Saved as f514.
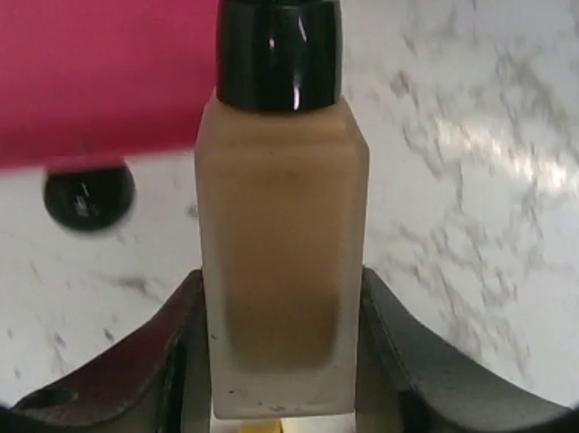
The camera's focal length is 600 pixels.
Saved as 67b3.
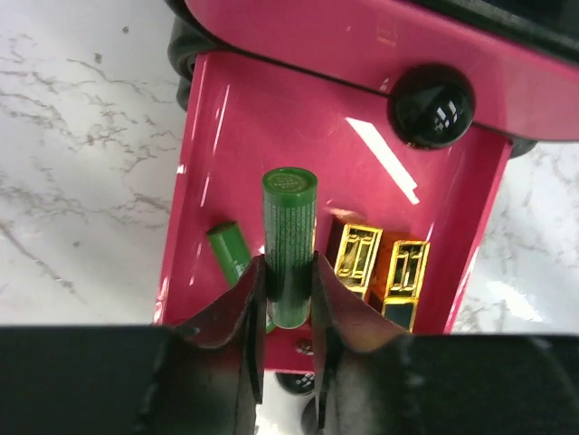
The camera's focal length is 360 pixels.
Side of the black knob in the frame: right.
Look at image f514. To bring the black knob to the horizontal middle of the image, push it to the right.
